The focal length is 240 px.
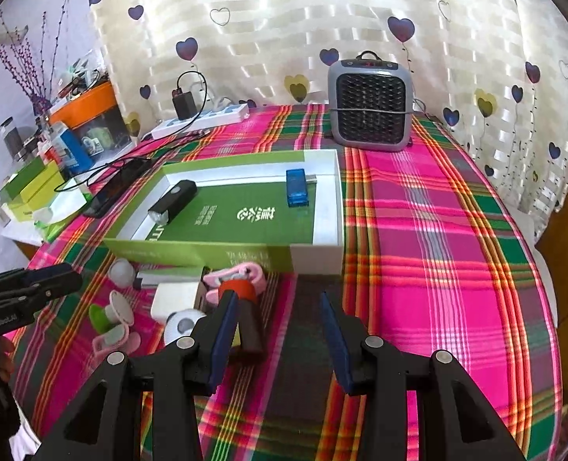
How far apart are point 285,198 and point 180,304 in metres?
0.154

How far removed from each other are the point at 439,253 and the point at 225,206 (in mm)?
224

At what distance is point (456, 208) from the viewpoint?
21.8cm

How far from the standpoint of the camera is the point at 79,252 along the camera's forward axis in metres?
0.252

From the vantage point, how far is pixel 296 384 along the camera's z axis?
0.130 m

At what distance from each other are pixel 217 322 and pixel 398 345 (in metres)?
0.121

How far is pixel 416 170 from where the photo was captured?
277 mm

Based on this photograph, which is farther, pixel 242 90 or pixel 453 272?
pixel 242 90

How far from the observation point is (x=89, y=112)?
418 millimetres

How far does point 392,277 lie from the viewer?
175 mm

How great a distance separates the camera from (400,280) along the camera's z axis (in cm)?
17.1

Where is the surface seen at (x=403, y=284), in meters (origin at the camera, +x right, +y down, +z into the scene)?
(0.093, 0.041, 0.168)

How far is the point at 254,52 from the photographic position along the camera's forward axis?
17.56 inches

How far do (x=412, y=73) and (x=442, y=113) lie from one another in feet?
0.381

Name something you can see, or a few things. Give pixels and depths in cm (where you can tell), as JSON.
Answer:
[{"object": "green box", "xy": [201, 253], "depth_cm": 18.8}, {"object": "black flashlight", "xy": [173, 202], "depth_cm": 25.3}, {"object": "red-capped bottle", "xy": [240, 286]}, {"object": "grey fan heater", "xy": [371, 106], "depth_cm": 27.2}, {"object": "white charger plug", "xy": [175, 302], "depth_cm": 16.2}, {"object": "blue USB stick", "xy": [297, 189], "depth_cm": 24.4}]

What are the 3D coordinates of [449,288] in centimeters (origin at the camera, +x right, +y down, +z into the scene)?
(13.4, 4.6, 15.7)

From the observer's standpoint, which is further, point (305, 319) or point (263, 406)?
point (305, 319)

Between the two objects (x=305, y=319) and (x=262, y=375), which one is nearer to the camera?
(x=262, y=375)
